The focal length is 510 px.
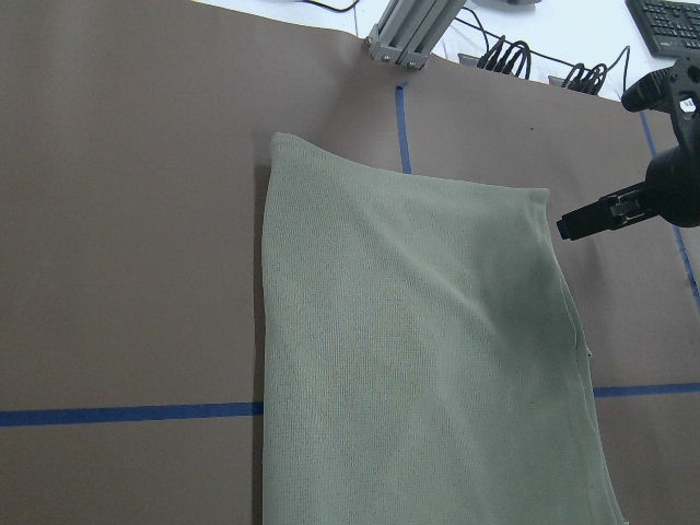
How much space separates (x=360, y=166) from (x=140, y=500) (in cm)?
34.5

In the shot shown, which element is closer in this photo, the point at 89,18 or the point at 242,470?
the point at 242,470

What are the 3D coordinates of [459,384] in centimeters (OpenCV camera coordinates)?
(10.1, 11.0, 47.0)

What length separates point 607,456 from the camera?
1.658 feet

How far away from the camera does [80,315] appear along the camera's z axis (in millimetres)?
376

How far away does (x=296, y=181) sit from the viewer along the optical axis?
47.5cm

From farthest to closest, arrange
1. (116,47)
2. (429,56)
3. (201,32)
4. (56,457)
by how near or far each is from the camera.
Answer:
(429,56), (201,32), (116,47), (56,457)

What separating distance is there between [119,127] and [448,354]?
357 mm

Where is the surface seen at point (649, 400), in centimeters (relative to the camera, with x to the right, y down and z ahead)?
(32.3, 14.7, 55.0)

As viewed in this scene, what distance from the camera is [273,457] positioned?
1.261 ft

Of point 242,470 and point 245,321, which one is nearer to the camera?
point 242,470

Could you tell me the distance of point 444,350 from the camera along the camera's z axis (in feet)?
1.56

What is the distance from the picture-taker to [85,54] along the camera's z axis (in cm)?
45.0

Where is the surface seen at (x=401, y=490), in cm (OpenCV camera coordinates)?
(4.2, 18.3, 41.4)

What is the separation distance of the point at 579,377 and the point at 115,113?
51.1 centimetres

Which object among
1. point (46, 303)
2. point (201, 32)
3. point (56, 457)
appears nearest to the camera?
point (56, 457)

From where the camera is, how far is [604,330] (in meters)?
0.56

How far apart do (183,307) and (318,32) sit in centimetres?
34.4

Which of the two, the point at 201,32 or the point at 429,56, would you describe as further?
the point at 429,56

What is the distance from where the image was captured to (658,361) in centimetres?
57.6

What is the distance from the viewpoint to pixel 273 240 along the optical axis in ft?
1.48

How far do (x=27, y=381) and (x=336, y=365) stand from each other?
0.23 m

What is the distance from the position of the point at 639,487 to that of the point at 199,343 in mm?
450
